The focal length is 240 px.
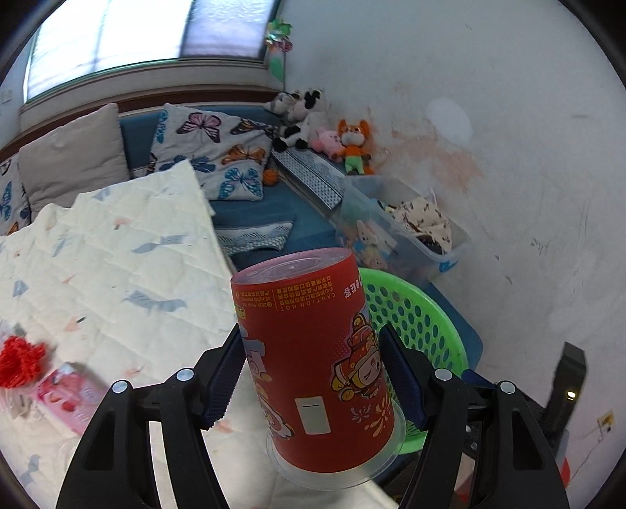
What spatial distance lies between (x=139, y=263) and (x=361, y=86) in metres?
1.161

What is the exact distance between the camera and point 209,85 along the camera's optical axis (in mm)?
1240

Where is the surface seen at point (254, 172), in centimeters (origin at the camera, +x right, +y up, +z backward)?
(-26.8, 44.0, -105.3)

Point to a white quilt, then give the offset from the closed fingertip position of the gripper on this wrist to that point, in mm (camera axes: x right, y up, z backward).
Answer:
(118, 255), offset (-290, 52, -145)

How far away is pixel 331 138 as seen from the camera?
40.45 inches

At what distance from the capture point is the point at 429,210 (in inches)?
27.84

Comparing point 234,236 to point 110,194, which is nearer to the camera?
point 110,194

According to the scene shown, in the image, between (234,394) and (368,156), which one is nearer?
(234,394)

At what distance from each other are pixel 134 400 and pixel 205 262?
27.6 centimetres

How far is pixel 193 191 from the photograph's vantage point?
399 millimetres

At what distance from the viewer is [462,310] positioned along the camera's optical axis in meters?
0.819

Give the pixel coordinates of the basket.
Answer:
[414,309]

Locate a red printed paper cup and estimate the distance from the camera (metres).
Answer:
(309, 313), 0.082 metres

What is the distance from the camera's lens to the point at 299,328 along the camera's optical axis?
0.268 ft

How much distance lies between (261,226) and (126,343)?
74.8 cm

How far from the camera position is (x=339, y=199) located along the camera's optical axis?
91.9cm

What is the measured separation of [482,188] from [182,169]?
0.900 m

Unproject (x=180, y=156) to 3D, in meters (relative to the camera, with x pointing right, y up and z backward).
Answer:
(-0.587, 0.491, -0.879)

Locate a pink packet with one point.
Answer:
(65, 392)

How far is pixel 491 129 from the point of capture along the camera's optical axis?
54.5 centimetres
